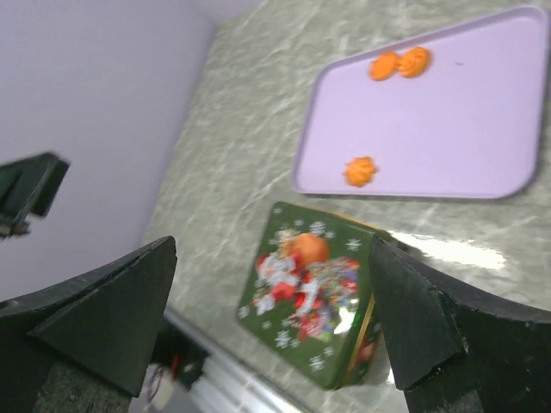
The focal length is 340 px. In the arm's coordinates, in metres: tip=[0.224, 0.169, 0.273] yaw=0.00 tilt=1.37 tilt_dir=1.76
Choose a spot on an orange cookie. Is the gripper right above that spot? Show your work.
Orange cookie: pixel (383, 68)
Going straight down, the gripper lands at: (461, 306)
Gap right in the picture ~ -0.034 m
Gap up in the picture ~ 0.321 m
Picture right, in the arm's axes = (cos(yaw), sin(yaw)) = (cos(0.00), sin(0.00)) = (1.000, 0.000)
Picture up, in the arm's axes = (-sin(yaw), cos(yaw)) = (0.000, 1.000)
Move = gap right * picture right + gap up * picture up = -0.034 * (1.000, 0.000) + 0.321 * (0.000, 1.000) = (-0.034, 0.321) m
Target = tip + move = (0.224, 0.169) + (-0.034, 0.321) = (0.190, 0.490) m
Distance to move = sqrt((-0.034)**2 + 0.321**2) = 0.323 m
Lined up (within 0.02 m)? 0.323 >= 0.02, so no
